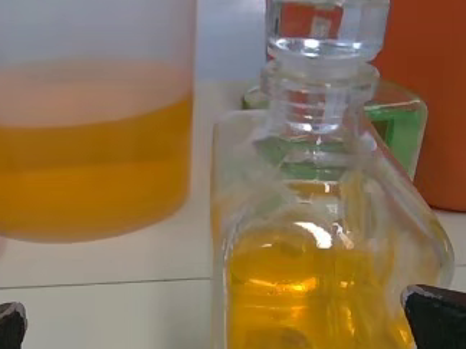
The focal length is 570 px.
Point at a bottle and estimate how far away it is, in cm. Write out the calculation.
Location: (325, 231)
Opposite edges: (215, 269), (451, 272)
Size in the image = sqrt((451 - 215)**2 + (272 - 269)**2) = 236 px
Physical size ~ 5.5 cm
Depth = focal length * physical size / size in the image = 570 * 5.5 / 236 = 13.3 cm
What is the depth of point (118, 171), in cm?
32.4
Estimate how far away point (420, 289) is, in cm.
9.6
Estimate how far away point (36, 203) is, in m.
0.329
